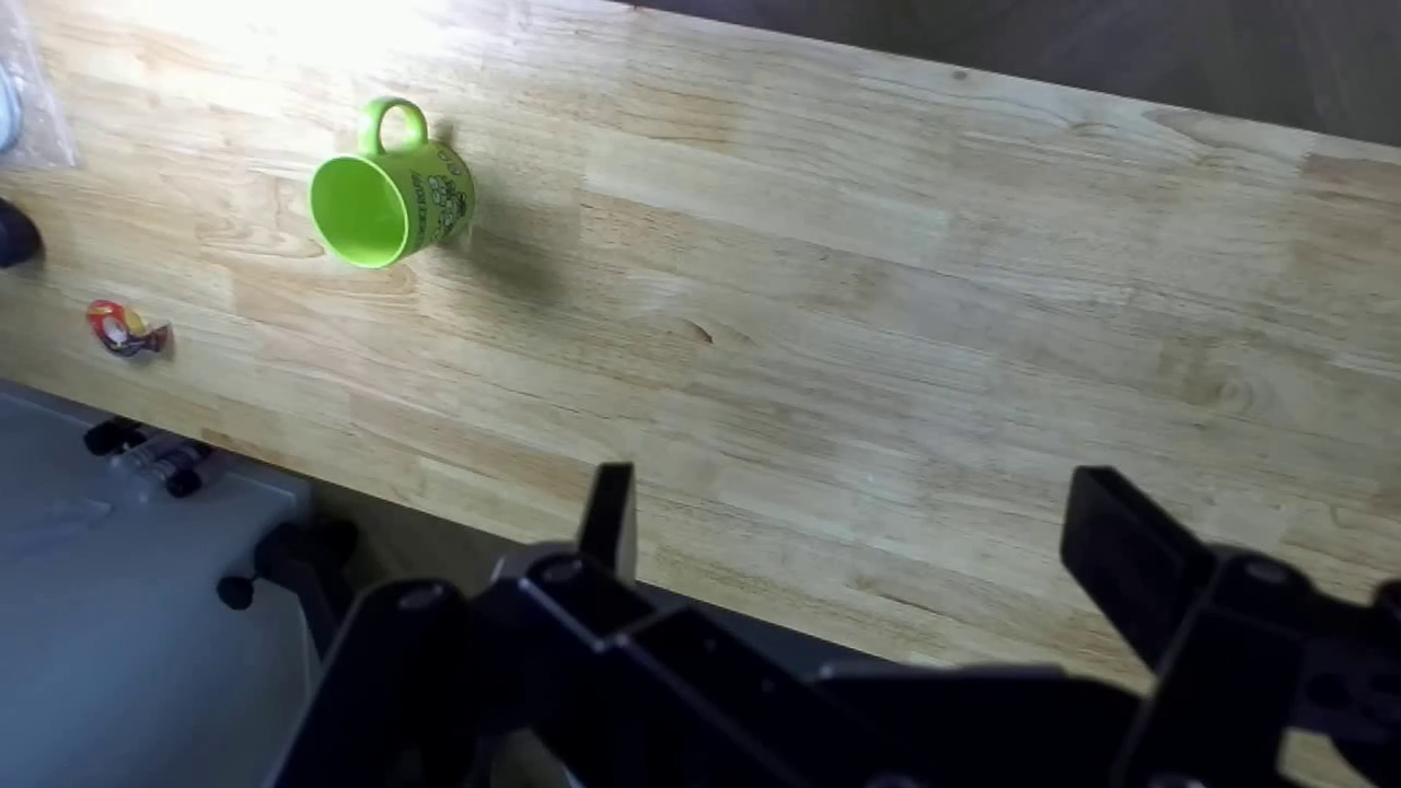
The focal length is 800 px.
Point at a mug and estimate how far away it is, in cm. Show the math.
Pixel: (437, 198)
Edge pixels: (326, 246), (446, 145)
Span in the image = √((446 - 326)² + (246 - 145)²) = 157 px
Actual span ≈ 12.4 cm
Depth = focal length × actual span / span in the image = 800 × 12.4 / 157 = 63.2 cm
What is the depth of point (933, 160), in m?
0.560
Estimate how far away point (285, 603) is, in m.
1.775
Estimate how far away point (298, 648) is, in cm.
179.4
